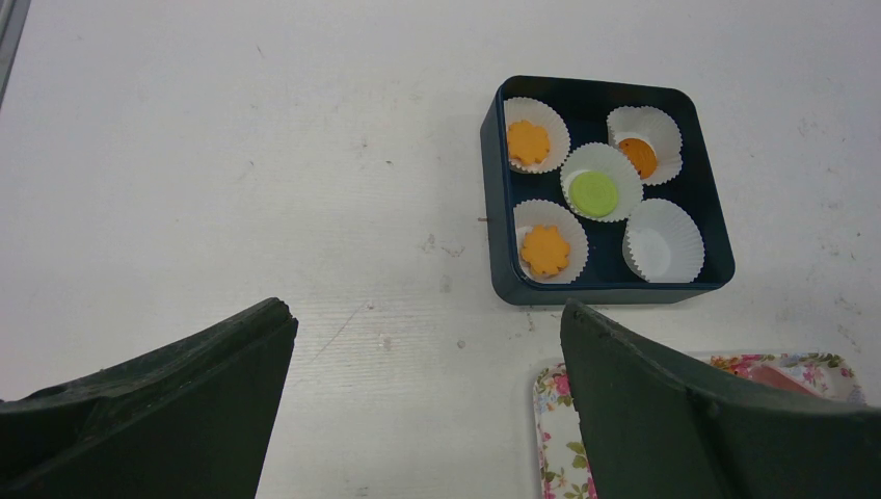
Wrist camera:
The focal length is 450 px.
The approach depth from the fingertips to the dark blue box at (582, 99) is about 29.0 cm.
Compared with the jaws, the green round at (591, 189) is off to the right.
The side-to-side move that centers the gripper on the dark blue box at (582, 99) is 13.4 cm right.
The forward distance from the fingertips along the gripper's pointing direction to the green round at (591, 189) is 22.6 cm.
